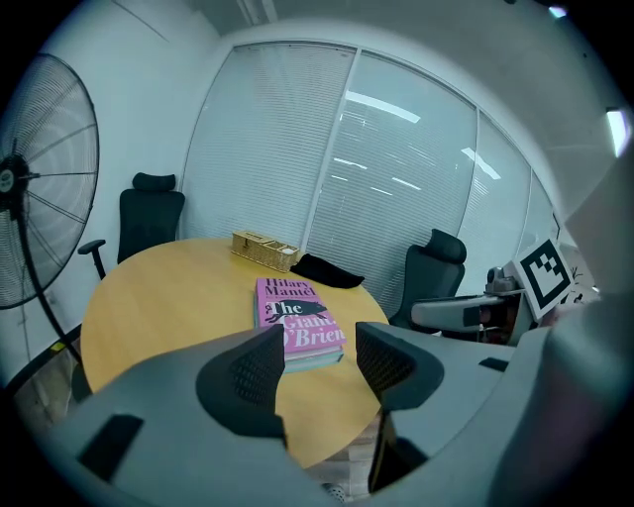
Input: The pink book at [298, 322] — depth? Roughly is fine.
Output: 28 cm
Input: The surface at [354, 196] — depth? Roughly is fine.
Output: 86 cm
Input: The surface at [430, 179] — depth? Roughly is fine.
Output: 79 cm
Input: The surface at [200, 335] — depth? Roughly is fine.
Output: 23 cm
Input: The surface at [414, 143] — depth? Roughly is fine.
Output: 74 cm
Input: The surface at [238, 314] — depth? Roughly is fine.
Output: 33 cm
